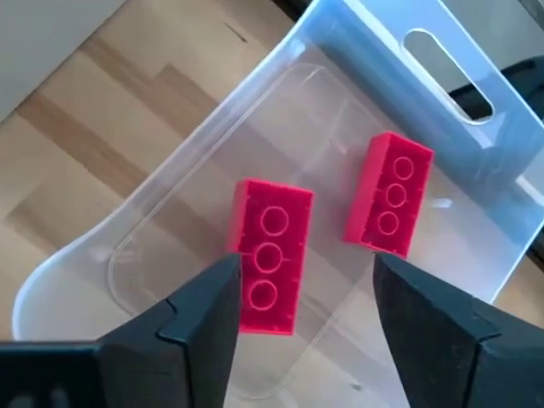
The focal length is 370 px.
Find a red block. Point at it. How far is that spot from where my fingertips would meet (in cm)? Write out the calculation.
Where the fingertips would meet: at (312, 267), depth: about 10.9 cm
Red block: at (271, 213), depth: about 16.1 cm
Forward = object depth - fingertip depth = 16.1 - 10.9 = 5.2 cm
Right of the fingertips: about -1.3 cm
Down from the fingertips: about -1.5 cm
Straight-line distance = sqrt(forward^2 + right^2 + down^2) = sqrt(5.2^2 + (-1.3)^2 + (-1.5)^2) = 5.6 cm
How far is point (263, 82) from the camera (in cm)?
21.0
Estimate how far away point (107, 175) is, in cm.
18.7
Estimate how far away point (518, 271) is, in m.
0.258
